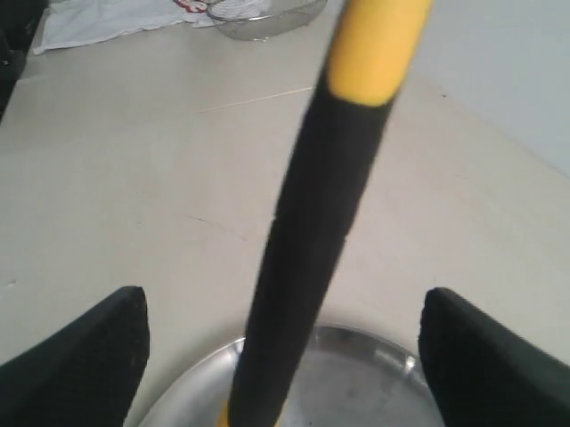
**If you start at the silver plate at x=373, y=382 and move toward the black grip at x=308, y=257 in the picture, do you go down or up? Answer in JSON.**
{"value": "up"}

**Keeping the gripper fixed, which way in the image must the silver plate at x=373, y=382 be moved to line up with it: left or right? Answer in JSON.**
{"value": "left"}

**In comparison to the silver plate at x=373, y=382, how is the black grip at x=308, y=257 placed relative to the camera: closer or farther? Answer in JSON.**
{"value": "closer"}

